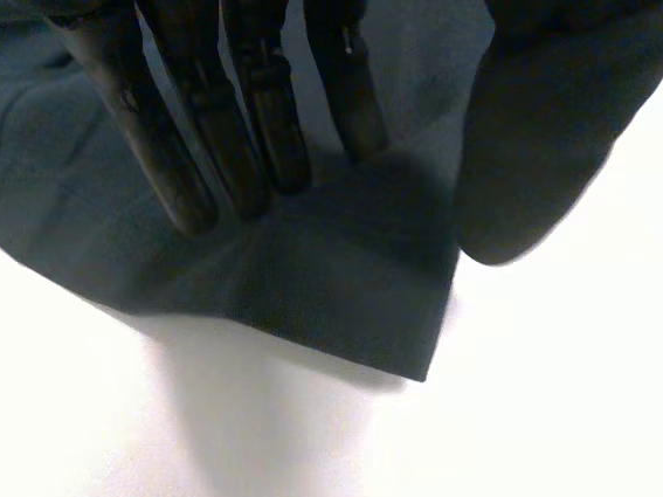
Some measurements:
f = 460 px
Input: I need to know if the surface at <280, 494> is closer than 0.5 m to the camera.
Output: Yep
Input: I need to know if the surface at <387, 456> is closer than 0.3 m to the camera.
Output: Yep
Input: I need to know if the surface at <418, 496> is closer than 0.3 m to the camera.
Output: Yep
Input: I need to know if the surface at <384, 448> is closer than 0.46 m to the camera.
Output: Yep
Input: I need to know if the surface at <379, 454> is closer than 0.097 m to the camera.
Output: Nope
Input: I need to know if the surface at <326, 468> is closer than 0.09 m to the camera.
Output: Nope
